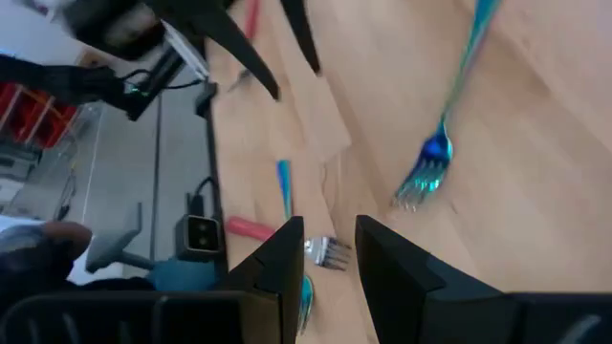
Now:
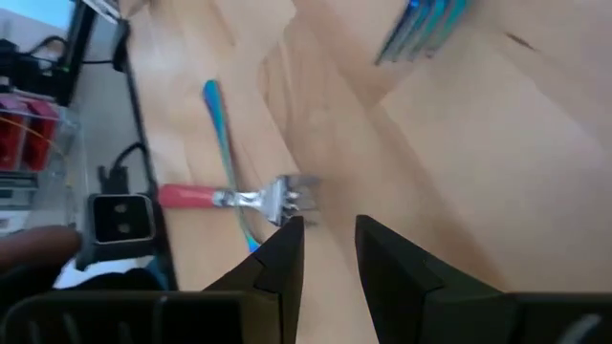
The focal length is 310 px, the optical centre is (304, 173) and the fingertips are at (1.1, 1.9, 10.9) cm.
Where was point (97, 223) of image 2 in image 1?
[189, 235]
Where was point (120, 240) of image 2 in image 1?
[201, 249]
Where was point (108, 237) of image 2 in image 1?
[194, 246]
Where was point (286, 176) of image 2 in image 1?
[328, 237]
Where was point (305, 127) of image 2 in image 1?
[344, 213]
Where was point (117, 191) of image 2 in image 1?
[198, 213]
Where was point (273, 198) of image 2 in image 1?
[319, 248]
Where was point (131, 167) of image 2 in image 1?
[205, 196]
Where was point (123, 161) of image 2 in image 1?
[201, 191]
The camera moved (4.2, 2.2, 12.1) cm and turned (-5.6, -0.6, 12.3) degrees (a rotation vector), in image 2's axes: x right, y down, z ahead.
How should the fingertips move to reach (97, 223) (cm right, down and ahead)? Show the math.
In image 1: (189, 235)
Lens distortion: small
With the camera's turn undone = (189, 235) rotated by (5.6, 0.6, -12.3) degrees = (207, 226)
Shift in x = 207 − 97 = 110 px
Pixels from centre = 207 − 304 = -97 px
Depth = (focal length × move right − pixels from centre × move ahead) ÷ shift = (310 × 4.2 − (-97) × 12.1) ÷ 110 = (1302 − (-1173.7)) ÷ 110 = 2475.7 ÷ 110 = 22.5 cm
Right of the camera ≈ -15.2 cm
Down from the camera ≈ 3.6 cm
From the fingertips = (right, down, depth) − fingertips = (-15.2, 3.6, 22.5) − (1.1, 1.9, 10.9) = (-16.3, 1.7, 11.6) cm
Between the fingers? no
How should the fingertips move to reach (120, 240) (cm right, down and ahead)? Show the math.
In image 1: (201, 249)
Lens distortion: small
With the camera's turn undone = (201, 249) rotated by (5.6, 0.6, -12.3) degrees = (222, 237)
Shift in x = 222 − 120 = 102 px
Pixels from centre = 222 − 304 = -82 px
Depth = (focal length × move right − pixels from centre × move ahead) ÷ shift = (310 × 4.2 − (-82) × 12.1) ÷ 102 = (1302 − (-992.2)) ÷ 102 = 2294.2 ÷ 102 = 22.5 cm
Right of the camera = (x − centre x) × depth ÷ focal length = (120 − 304) × 22.5 ÷ 310 = -13.4 cm
Down from the camera = (y − centre y) × depth ÷ focal length = (240 − 173) × 22.5 ÷ 310 = 4.9 cm
From the fingertips = (right, down, depth) − fingertips = (-13.4, 4.9, 22.5) − (1.1, 1.9, 10.9) = (-14.5, 3.0, 11.6) cm
Between the fingers? no
